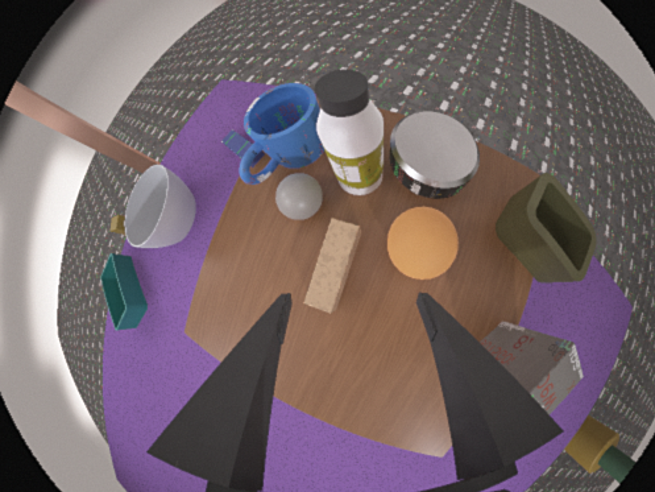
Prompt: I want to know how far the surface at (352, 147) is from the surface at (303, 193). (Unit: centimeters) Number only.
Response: 6.3

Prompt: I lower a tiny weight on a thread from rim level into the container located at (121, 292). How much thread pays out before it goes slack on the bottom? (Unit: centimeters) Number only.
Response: 3.8

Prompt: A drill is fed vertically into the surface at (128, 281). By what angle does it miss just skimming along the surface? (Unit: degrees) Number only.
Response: 0

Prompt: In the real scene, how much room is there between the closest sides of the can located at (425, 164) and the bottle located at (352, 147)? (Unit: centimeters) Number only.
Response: 0.9

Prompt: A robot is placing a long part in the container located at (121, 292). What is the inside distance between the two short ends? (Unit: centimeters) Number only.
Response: 10.2

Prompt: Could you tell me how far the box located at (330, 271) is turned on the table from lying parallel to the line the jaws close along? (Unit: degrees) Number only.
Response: 72

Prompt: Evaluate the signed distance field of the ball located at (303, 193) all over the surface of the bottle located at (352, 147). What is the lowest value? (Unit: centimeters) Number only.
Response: 1.7

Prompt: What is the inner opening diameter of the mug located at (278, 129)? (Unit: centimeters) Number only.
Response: 6.1

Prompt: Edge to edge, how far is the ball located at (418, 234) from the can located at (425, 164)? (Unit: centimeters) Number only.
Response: 2.0

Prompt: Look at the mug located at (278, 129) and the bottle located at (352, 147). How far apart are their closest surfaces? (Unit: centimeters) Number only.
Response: 2.2

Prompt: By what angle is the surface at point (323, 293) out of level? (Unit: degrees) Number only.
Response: 0

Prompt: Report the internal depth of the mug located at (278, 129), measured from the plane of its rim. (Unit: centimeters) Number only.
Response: 5.5

